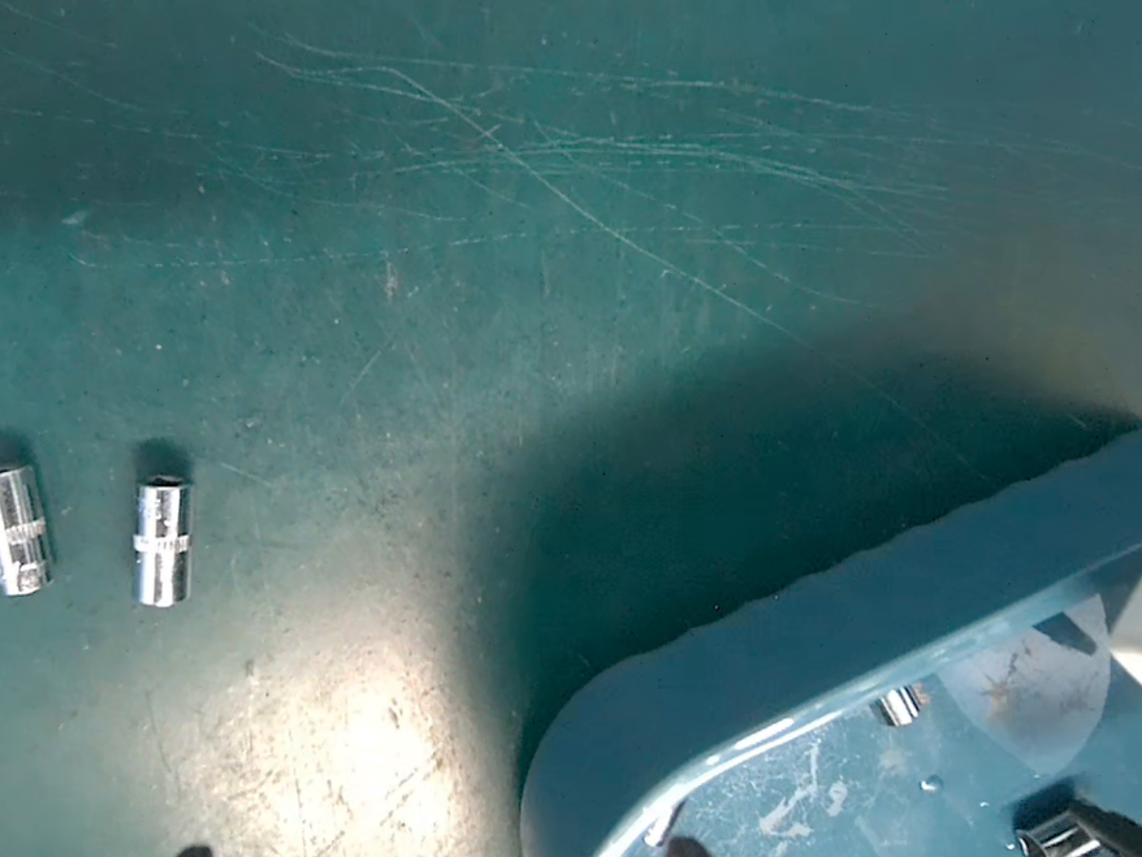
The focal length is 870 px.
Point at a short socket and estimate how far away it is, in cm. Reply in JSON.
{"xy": [164, 498], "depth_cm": 19.2}
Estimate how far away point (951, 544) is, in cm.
21.0
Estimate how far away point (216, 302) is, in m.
0.20
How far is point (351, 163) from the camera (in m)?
0.20
